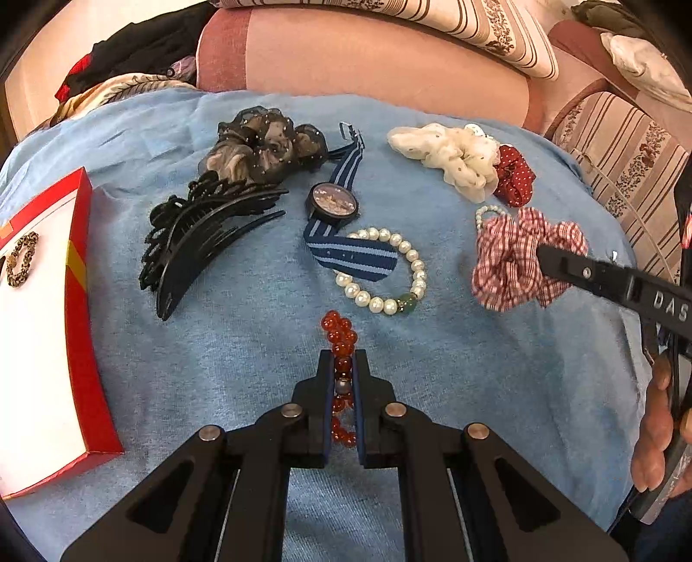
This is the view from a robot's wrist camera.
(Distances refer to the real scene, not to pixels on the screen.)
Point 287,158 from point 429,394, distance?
172 mm.
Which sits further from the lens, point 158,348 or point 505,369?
Point 505,369.
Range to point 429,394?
139 mm.
